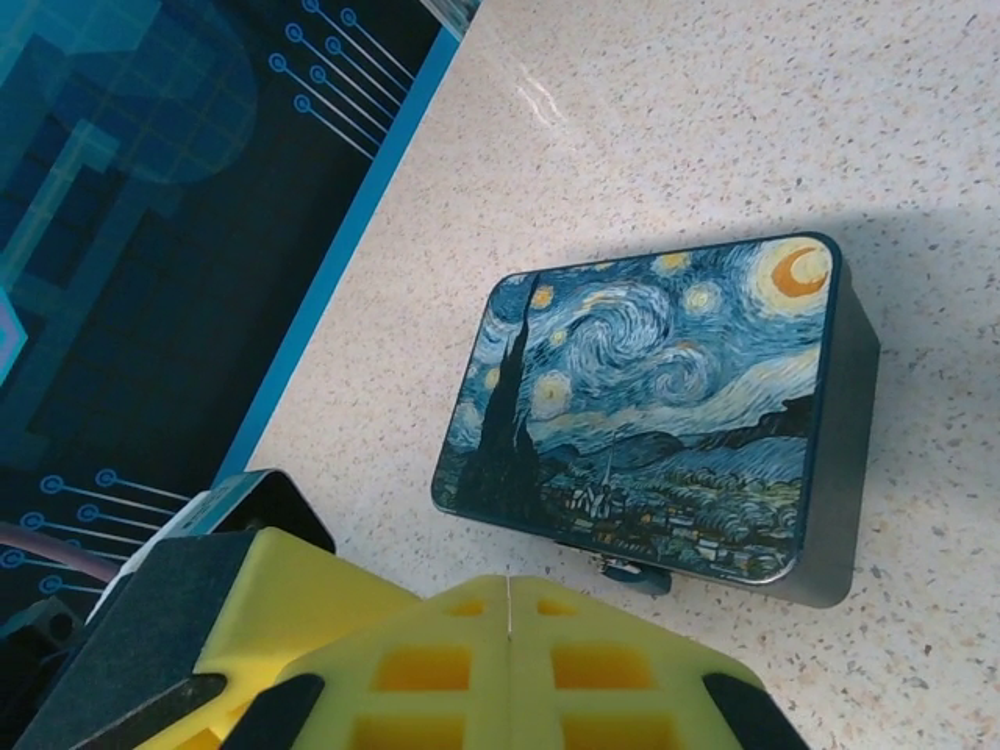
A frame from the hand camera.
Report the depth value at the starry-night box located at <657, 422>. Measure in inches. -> 9.2 in
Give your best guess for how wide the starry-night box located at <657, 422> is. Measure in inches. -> 5.1 in
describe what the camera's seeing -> A closed box with a Starry Night style painting on its lid sits on a speckled light surface, with a yellow gripper in front and a dark blue patterned area off to the left.
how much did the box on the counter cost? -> I can't tell its price from a photo.
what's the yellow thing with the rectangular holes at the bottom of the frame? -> It's the gripper's fingers.
